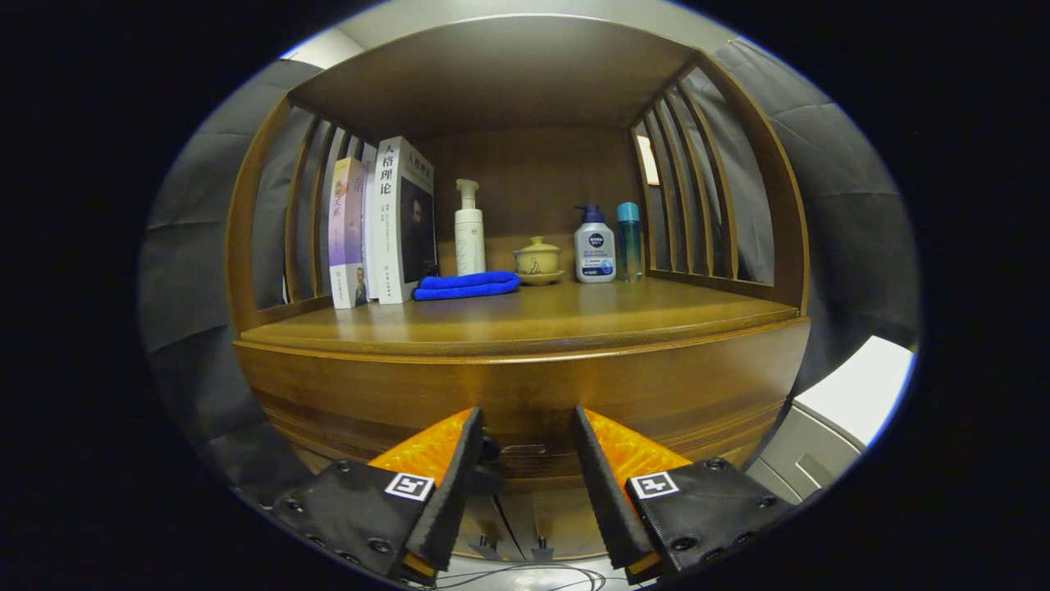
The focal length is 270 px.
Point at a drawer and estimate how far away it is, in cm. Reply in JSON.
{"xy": [525, 394], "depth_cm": 14.1}
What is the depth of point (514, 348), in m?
0.147
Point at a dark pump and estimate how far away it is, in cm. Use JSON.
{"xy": [594, 246], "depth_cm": 38.2}
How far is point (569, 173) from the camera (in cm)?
44.3
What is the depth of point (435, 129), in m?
0.384
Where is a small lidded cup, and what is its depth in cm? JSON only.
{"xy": [537, 258], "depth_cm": 38.3}
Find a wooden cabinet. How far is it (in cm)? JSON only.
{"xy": [327, 386], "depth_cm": 14.4}
